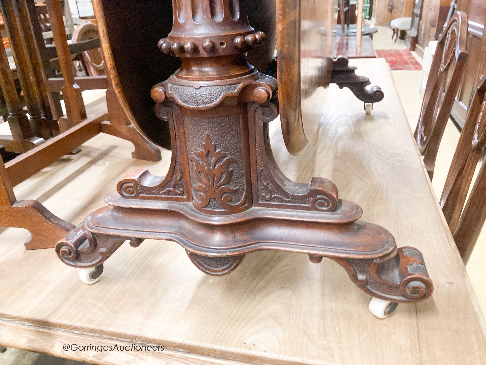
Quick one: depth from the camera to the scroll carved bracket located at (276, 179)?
0.923 m
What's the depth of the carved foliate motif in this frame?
0.909 m
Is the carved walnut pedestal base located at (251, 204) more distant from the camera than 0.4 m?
yes
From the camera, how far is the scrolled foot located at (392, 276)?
0.897 m
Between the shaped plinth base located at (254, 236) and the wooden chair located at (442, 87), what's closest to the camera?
the shaped plinth base
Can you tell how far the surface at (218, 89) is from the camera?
0.840 m
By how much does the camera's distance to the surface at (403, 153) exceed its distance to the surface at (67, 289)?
0.481 m
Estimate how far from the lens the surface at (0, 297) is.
1.008 m
